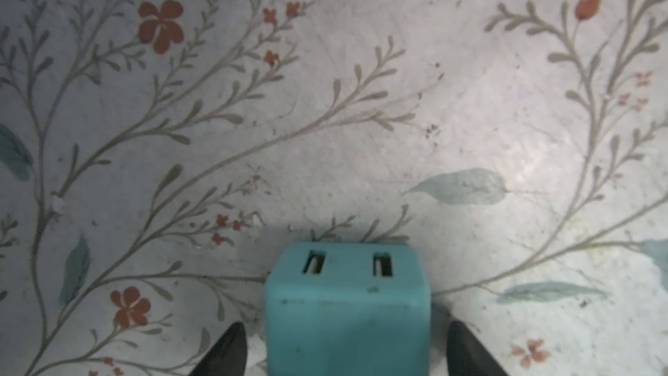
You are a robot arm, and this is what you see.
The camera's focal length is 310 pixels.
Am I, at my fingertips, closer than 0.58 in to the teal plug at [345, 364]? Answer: no
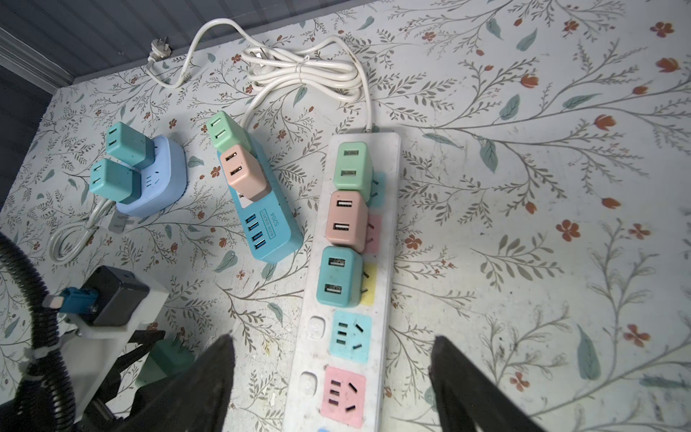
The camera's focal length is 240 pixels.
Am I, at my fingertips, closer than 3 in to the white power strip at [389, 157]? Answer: no
